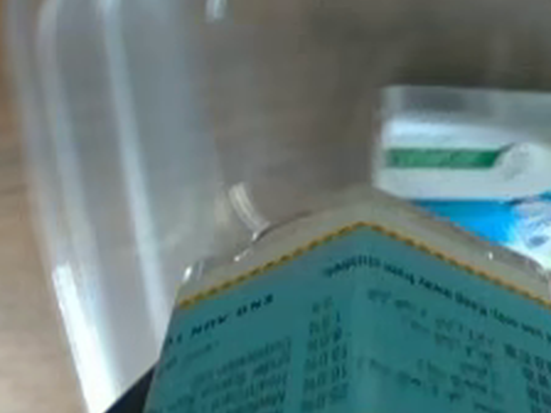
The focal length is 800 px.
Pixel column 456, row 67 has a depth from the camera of 24.5 centimeters.
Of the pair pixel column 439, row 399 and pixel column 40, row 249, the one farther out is pixel column 40, row 249.
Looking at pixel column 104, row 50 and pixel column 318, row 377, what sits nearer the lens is pixel column 318, row 377.
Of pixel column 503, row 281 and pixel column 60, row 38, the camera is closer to pixel column 503, row 281.
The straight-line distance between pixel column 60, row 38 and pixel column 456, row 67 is 12.5 centimeters.
